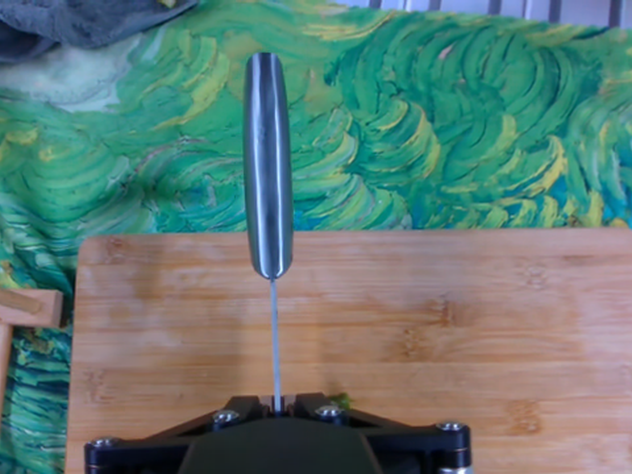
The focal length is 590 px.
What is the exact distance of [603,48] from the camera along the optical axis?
0.41 metres

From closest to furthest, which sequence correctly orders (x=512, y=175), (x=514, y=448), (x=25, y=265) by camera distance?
(x=514, y=448)
(x=25, y=265)
(x=512, y=175)

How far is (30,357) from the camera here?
0.35m

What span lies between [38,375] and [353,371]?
0.623 feet

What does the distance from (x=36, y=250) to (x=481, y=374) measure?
279 mm

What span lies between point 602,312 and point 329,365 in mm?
162

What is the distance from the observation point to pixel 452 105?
402mm

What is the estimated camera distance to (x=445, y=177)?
15.37 inches

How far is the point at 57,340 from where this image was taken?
1.177 feet

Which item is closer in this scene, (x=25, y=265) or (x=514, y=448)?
(x=514, y=448)

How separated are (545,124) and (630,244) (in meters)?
0.09

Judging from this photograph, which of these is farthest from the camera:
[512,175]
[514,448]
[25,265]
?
[512,175]

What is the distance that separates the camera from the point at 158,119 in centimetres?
38.8

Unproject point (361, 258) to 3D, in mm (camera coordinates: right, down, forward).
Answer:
(27, 13, 361)

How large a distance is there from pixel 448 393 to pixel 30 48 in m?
0.35

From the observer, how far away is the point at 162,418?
1.106ft

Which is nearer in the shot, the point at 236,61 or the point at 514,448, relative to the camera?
the point at 514,448

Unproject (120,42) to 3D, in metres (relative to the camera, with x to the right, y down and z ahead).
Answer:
(-0.133, -0.132, 0.401)

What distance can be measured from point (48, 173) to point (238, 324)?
0.16 m

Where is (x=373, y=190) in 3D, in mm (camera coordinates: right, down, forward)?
(37, -30, 387)

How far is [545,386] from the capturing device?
0.35 m

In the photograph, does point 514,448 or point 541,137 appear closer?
point 514,448

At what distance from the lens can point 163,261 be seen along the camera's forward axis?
1.172 ft
